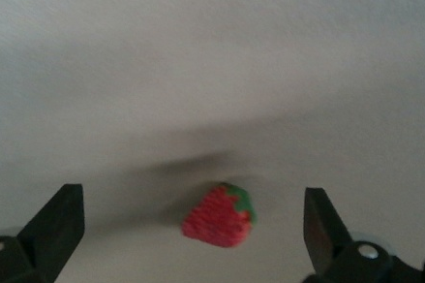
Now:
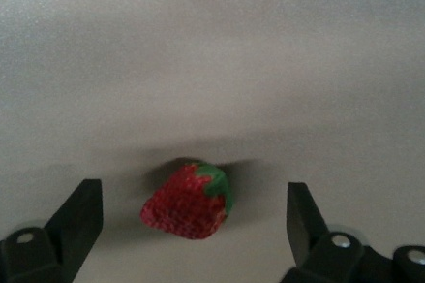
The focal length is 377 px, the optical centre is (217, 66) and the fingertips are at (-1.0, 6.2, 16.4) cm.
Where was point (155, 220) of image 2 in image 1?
[194, 232]
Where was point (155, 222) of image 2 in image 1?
[194, 233]
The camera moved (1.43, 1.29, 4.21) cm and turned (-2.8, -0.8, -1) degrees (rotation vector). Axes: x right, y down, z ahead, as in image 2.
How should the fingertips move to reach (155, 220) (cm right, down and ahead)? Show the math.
In image 1: (194, 232)
Lens distortion: small
Corrected for the turn = (194, 232) rotated by (2.8, 0.8, 1) degrees = (197, 210)
Shift in x = 197 − 155 = 42 px
Pixels from centre = 197 − 217 = -20 px
Depth = (focal length × move right − pixels from centre × move ahead) / shift = (377 × 1.43 − (-20) × 4.21) / 42 = (539.11 − (-84.2)) / 42 = 623.31 / 42 = 14.8 cm
Right of the camera = (x − centre x) × depth / focal length = (155 − 217) × 14.8 / 377 = -2.4 cm
Down from the camera = (y − centre y) × depth / focal length = (220 − 66) × 14.8 / 377 = 6.0 cm
From the fingertips = (right, down, depth) − fingertips = (-2.4, 6.0, 14.8) − (-1.0, 6.2, 16.4) = (-1.4, -0.2, -1.6) cm
Between the fingers? yes
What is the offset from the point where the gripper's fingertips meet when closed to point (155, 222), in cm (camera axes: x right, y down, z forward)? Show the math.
In image 1: (194, 233)
Lens distortion: small
Corrected for the turn = (194, 233) rotated by (2.8, 0.8, 1) degrees = (197, 211)
Shift in x = 197 − 155 = 42 px
Pixels from centre = 197 − 217 = -20 px
Depth = (focal length × move right − pixels from centre × move ahead) / shift = (377 × 1.43 − (-20) × 4.21) / 42 = (539.11 − (-84.2)) / 42 = 623.31 / 42 = 14.8 cm
Right of the camera = (x − centre x) × depth / focal length = (155 − 217) × 14.8 / 377 = -2.4 cm
Down from the camera = (y − centre y) × depth / focal length = (222 − 66) × 14.8 / 377 = 6.1 cm
From the fingertips = (right, down, depth) − fingertips = (-2.4, 6.1, 14.8) − (-1.0, 6.2, 16.4) = (-1.4, -0.1, -1.6) cm
Between the fingers? yes
